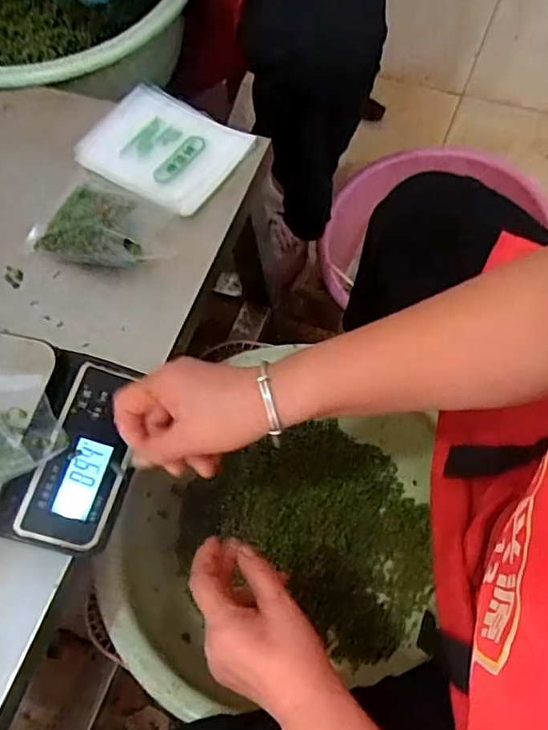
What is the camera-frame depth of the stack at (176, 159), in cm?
57.4
